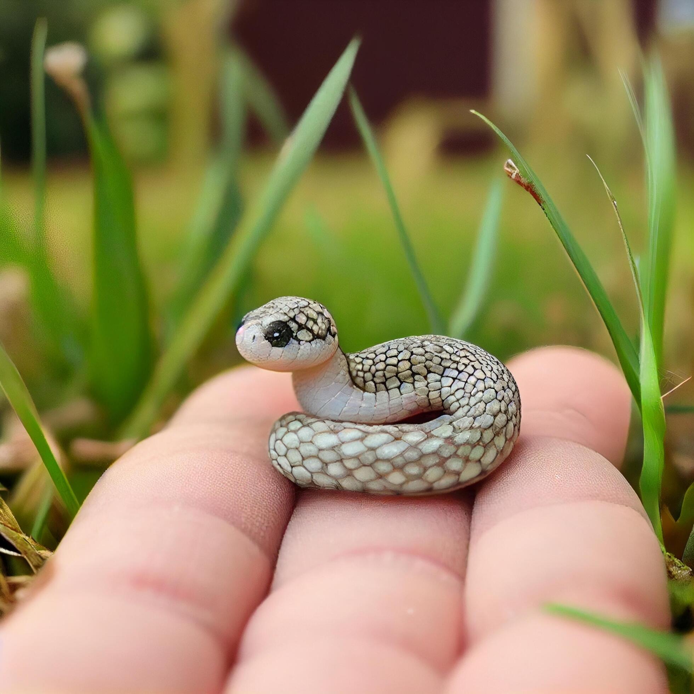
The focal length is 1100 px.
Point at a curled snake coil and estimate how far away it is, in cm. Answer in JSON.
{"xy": [380, 404], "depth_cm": 13.0}
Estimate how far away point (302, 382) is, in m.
0.130
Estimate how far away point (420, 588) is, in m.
0.110
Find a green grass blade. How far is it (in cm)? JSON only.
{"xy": [243, 245], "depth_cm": 16.3}
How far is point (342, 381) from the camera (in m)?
0.130
